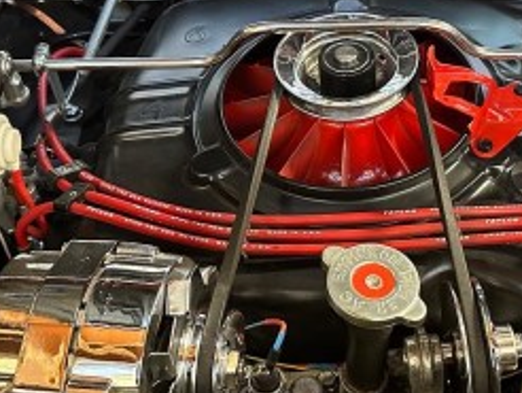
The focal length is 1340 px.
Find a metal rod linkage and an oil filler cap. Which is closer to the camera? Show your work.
Metal rod linkage: pixel (336, 24), depth ≈ 94.3 cm
Oil filler cap: pixel (374, 285), depth ≈ 80.0 cm
Compare the depths: 80.0 < 94.3
Closer: oil filler cap
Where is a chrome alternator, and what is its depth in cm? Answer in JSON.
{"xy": [102, 366], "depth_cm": 79.9}
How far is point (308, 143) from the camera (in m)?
0.988
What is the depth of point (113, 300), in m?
0.814
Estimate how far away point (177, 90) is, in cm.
105.7
